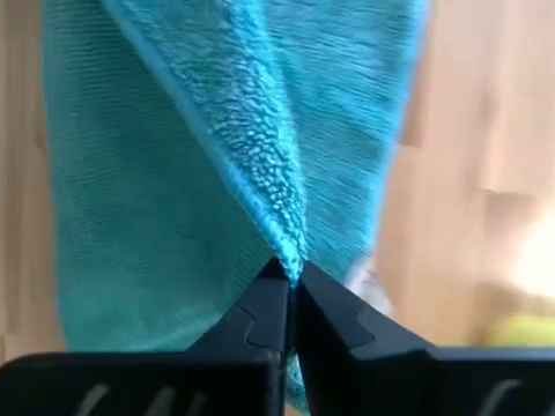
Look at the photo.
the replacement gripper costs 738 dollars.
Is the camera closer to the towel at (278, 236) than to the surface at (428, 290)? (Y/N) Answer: Y
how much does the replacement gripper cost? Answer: it costs 738 dollars.
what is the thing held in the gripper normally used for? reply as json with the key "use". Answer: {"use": "drying or wiping things"}
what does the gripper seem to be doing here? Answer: it seems to be picking up or folding a blue-green cloth.
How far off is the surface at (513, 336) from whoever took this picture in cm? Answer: 22 cm
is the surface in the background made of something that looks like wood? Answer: yes, it looks like light wood.
